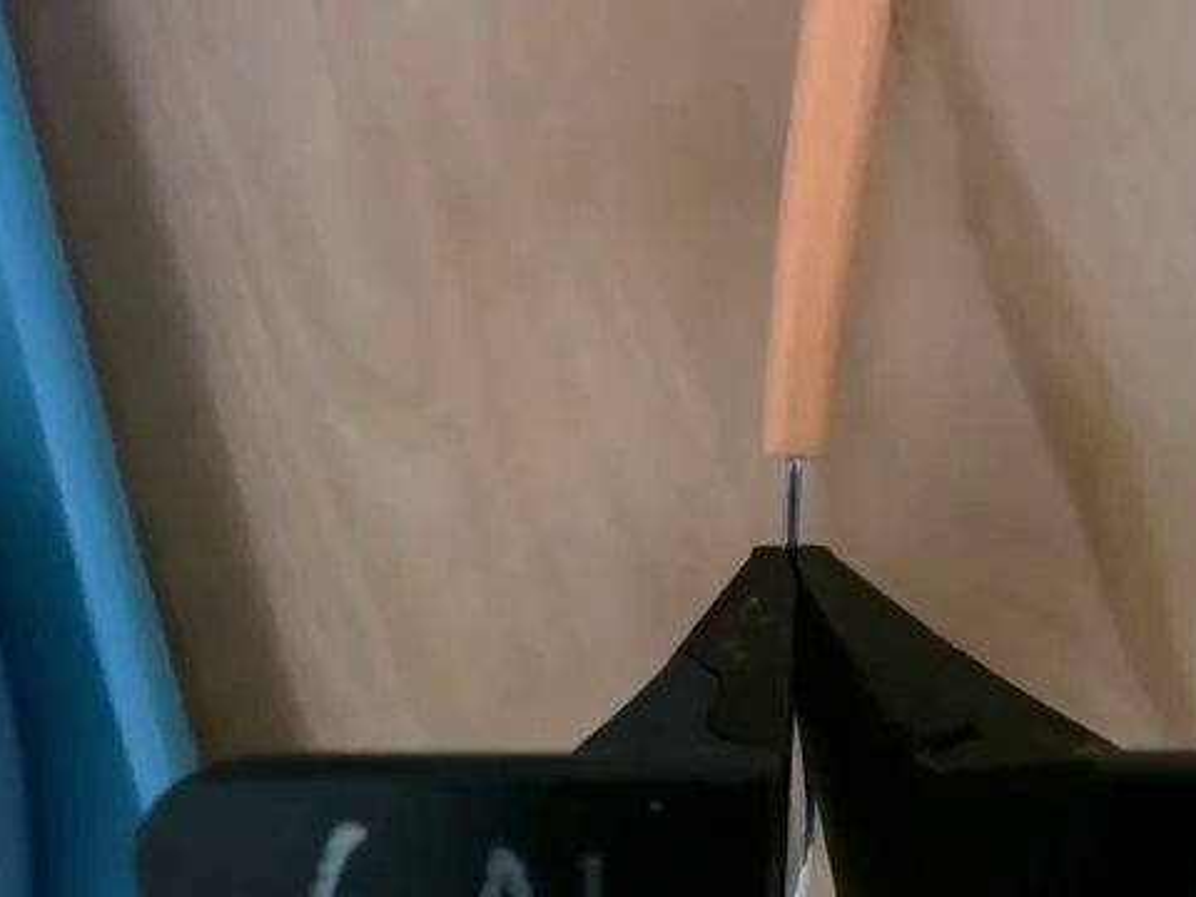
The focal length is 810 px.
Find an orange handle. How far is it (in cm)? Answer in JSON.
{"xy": [816, 225], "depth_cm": 12.2}
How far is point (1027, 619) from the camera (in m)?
0.119
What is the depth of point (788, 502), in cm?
12.8
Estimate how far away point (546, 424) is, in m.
0.140
